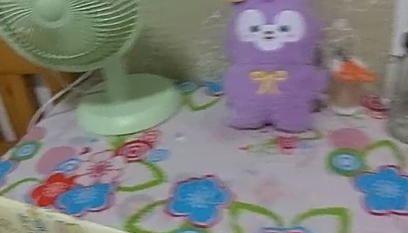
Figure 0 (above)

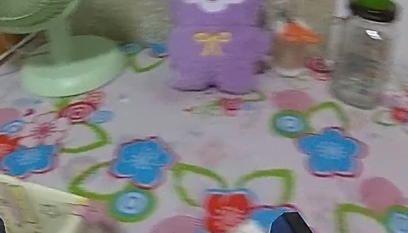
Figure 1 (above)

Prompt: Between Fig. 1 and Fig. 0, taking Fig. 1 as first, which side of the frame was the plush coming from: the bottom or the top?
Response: the top

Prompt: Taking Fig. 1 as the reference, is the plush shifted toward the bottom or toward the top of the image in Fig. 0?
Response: toward the bottom

